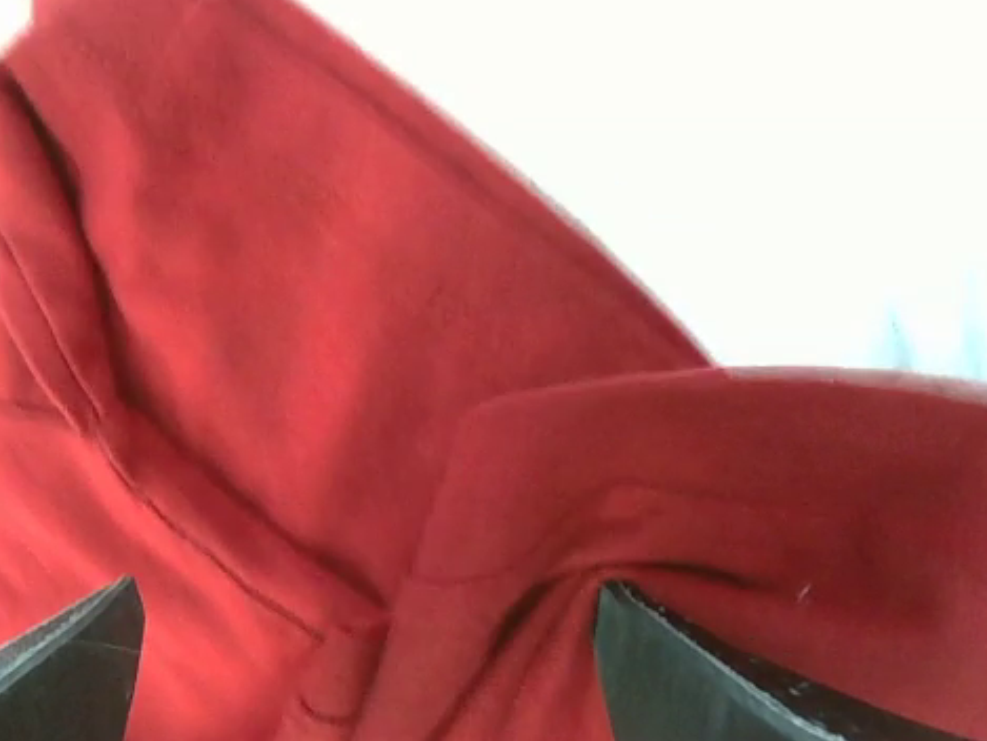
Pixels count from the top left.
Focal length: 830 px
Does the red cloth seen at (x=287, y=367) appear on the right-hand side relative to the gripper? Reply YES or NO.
NO
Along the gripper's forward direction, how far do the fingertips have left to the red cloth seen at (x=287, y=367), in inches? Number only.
1.9
